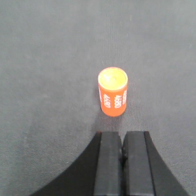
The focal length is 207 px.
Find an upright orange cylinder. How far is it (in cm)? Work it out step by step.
Location: (112, 91)
Edge pixels: (99, 91), (126, 91)
Size in the image = 126 − 99 = 27 px
Real size ≈ 4.2 cm
Distance from the camera = focal length × real size / size in the image = 207 × 4.2 / 27 = 32.2 cm
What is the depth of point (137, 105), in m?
0.377
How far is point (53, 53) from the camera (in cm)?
46.0
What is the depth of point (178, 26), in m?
0.517
